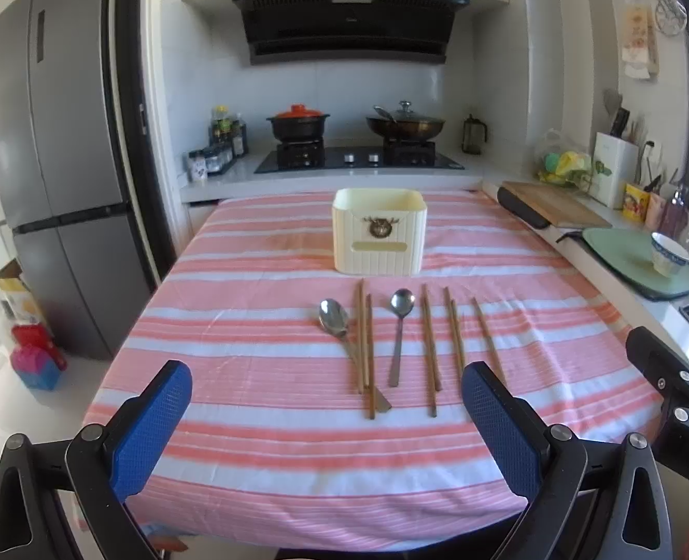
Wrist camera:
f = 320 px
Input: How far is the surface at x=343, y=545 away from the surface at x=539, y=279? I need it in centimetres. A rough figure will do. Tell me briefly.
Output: Best guess: 56 cm.
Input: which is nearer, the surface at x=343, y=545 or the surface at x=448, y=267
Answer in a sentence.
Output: The surface at x=343, y=545 is closer to the camera.
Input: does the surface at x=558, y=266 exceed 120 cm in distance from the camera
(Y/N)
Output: N
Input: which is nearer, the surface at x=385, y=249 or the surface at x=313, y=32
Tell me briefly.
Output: Looks like the surface at x=385, y=249.
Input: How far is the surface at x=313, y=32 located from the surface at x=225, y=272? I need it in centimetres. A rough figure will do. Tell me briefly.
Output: Roughly 110 cm in a straight line.
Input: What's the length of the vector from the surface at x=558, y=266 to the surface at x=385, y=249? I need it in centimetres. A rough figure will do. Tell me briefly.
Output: ~41 cm
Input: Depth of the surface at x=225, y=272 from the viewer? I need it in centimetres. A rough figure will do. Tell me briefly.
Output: Roughly 59 cm from the viewpoint.
